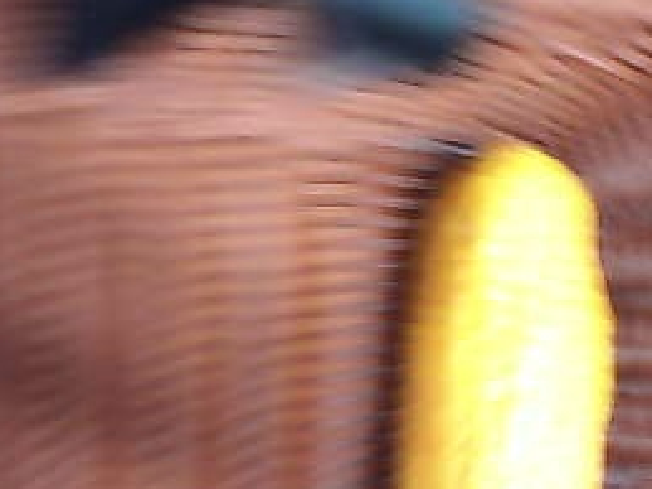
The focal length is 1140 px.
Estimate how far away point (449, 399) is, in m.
0.271
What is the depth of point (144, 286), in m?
0.269
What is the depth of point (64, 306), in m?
0.264
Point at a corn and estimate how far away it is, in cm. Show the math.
Pixel: (499, 447)
Opposite edges: (396, 449), (604, 460)
Apparent size = sqrt((604 - 396)^2 + (460 - 449)^2) = 208 px
Physical size: about 5.1 cm
Depth = focal length * physical size / apparent size = 1140 * 5.1 / 208 = 28.0 cm
